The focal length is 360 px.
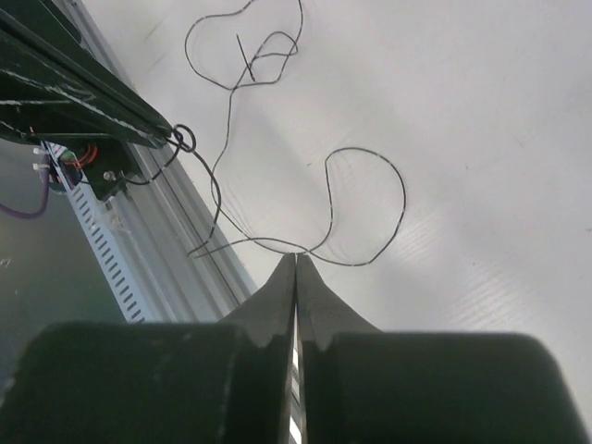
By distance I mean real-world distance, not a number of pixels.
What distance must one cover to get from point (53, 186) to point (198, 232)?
0.858 ft

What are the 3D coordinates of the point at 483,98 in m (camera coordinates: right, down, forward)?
(0.162, -0.112, 0.312)

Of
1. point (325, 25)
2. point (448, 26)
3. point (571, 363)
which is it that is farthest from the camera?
point (325, 25)

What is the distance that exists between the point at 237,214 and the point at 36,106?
239 millimetres

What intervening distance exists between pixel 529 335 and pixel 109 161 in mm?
484

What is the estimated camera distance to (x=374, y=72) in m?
0.348

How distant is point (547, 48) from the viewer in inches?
11.73

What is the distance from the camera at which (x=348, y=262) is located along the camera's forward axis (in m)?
0.341

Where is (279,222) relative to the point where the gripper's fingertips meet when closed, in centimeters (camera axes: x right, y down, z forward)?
(-1.6, -2.2, 22.1)

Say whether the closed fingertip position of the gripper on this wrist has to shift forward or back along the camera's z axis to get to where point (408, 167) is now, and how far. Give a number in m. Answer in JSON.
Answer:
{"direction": "forward", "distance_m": 0.179}

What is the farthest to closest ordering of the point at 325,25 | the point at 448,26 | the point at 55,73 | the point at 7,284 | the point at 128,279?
1. the point at 7,284
2. the point at 128,279
3. the point at 325,25
4. the point at 448,26
5. the point at 55,73

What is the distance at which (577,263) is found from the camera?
0.277 meters

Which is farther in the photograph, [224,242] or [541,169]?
[224,242]

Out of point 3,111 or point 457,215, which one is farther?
point 457,215

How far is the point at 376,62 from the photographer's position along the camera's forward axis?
34.9cm

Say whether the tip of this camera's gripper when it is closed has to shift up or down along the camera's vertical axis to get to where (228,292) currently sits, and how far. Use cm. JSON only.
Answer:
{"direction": "down", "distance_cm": 5.3}

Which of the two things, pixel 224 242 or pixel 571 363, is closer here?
pixel 571 363

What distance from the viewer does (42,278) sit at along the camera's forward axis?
495mm

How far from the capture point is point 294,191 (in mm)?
368

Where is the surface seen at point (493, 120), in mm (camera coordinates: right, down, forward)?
(169, -91, 308)

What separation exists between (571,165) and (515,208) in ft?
0.171

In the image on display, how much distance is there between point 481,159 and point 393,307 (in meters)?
0.149

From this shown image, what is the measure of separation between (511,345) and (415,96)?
339mm

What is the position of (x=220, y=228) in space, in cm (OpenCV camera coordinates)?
(-8.4, 0.1, 39.6)

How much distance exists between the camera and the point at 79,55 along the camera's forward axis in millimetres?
138

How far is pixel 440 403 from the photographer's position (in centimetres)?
3.0

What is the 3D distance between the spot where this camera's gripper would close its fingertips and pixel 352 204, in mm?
206
